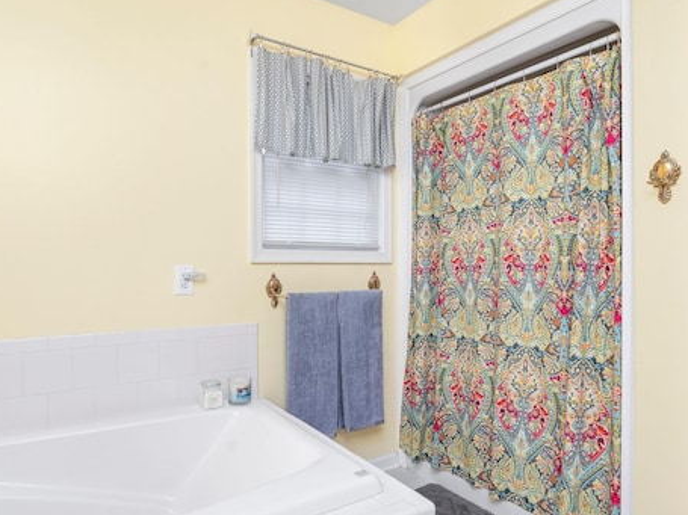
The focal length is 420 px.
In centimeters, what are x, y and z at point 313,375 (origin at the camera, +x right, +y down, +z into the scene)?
(-15, 58, 204)

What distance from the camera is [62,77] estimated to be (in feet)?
5.24

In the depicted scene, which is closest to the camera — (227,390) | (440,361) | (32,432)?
(32,432)

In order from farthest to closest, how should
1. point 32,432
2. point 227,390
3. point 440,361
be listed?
point 440,361 → point 227,390 → point 32,432

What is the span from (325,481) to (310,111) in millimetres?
1654

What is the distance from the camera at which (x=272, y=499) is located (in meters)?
1.01

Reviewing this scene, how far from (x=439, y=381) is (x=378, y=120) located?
4.73 feet

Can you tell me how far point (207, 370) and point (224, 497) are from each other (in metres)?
0.54

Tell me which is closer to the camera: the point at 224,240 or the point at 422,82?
the point at 224,240

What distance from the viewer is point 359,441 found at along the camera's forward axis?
2.29 meters

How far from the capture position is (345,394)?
2.13 metres

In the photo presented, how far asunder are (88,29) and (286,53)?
2.72 ft

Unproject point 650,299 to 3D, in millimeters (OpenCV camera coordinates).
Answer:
(1011, 144, 1427)

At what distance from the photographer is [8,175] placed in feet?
4.88

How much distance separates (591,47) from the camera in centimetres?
171

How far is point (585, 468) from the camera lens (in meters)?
1.59

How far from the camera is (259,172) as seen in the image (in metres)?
2.01

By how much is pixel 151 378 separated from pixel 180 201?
76 centimetres

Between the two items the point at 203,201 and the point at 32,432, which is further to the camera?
the point at 203,201

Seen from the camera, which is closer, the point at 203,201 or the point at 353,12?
the point at 203,201

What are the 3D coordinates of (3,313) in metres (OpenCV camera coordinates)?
(-1.22, 0.20, 1.46)

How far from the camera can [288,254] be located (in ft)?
6.85

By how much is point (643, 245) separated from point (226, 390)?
172 cm
